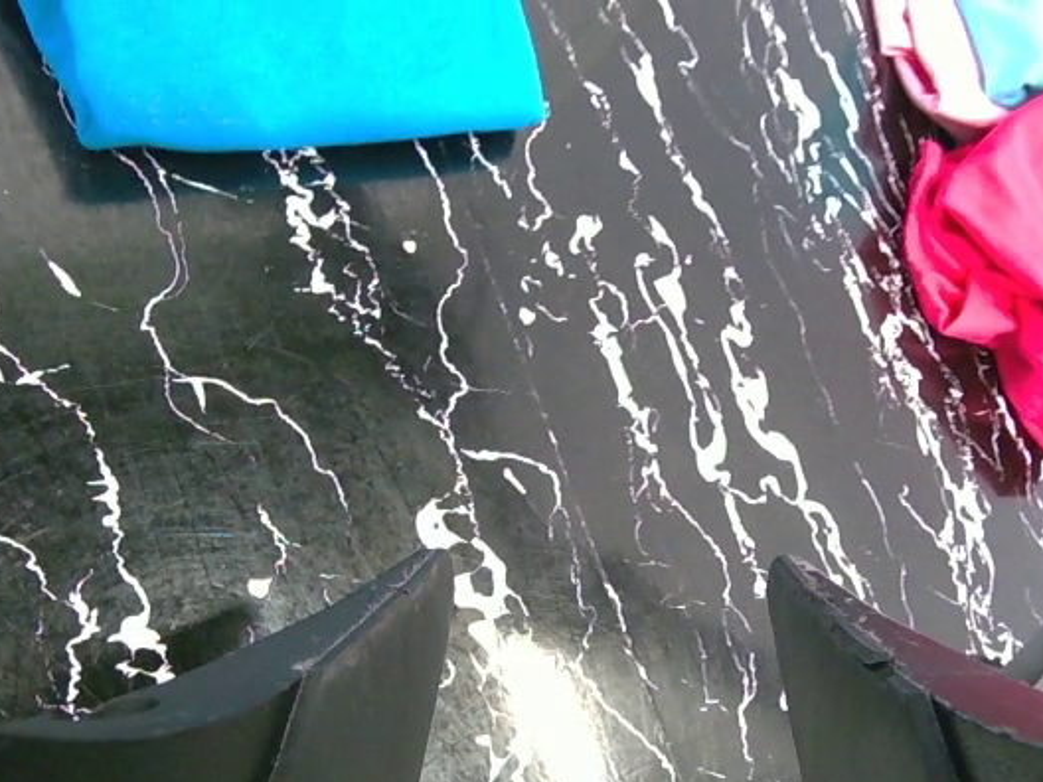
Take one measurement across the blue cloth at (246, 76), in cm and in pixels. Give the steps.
True span ≈ 14.7 cm
Opposite edges: (56, 76), (538, 76)
Span in the image = 538 - 56 = 482 px
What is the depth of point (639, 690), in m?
0.283
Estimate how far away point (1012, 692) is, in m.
0.085
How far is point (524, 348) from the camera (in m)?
0.285
